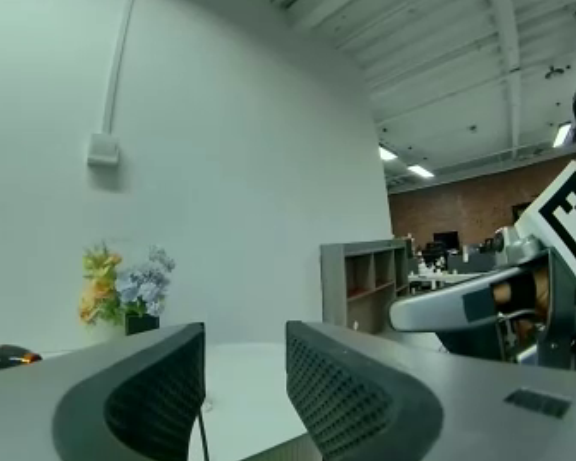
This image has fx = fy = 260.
From the viewpoint of this shot, is point <249, 137> under 90 inches away? True or false? true
Need depth of point <177, 218> from the camera. A rough figure will do. Write numbers in words. thirty-three inches
How far do you reckon point <55, 64> is from point <177, 218>? A rough figure will do. Write numbers in words. twenty-seven inches
How far into the scene is point <379, 40>, counting from the camera? A rough figure will do. Write numbers in words. sixty-nine inches
Would you say point <55, 64> is behind point <263, 316>, depth-wise, from the camera's view? True or false? false
Taking depth into account, what's the distance between point <249, 137> and point <263, 316>? A rough figure will do. Write numbers in words. thirty-one inches
Report the depth value at point <263, 333>. A rough figure will do. Write numbers in words. forty-two inches
